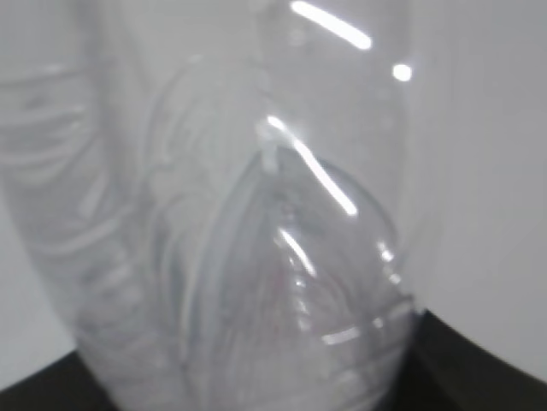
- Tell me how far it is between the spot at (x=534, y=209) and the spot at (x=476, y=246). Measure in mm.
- 46 mm
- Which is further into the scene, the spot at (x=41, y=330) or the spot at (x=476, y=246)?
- the spot at (x=41, y=330)
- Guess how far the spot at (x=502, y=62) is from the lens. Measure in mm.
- 316 mm
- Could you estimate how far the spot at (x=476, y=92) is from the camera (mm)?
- 316 mm
